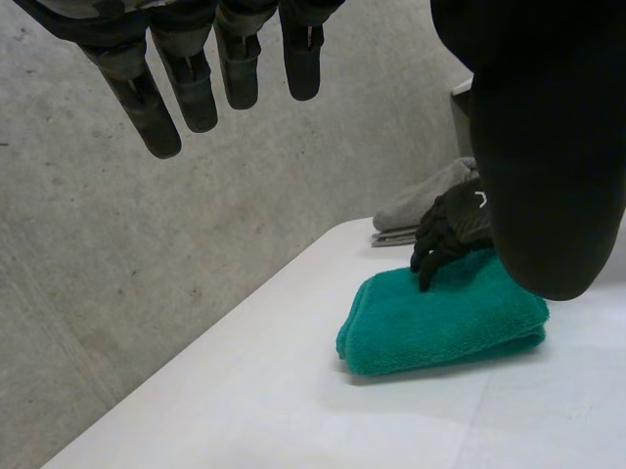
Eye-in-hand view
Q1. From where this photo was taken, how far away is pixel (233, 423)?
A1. Around 17.1 in.

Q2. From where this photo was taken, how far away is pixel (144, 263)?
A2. Around 26.6 in.

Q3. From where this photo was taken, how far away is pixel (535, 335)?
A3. Around 14.2 in.

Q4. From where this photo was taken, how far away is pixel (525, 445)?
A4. Around 10.7 in.

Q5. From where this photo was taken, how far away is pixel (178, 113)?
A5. Around 29.4 in.

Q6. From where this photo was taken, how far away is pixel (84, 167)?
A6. Around 24.5 in.

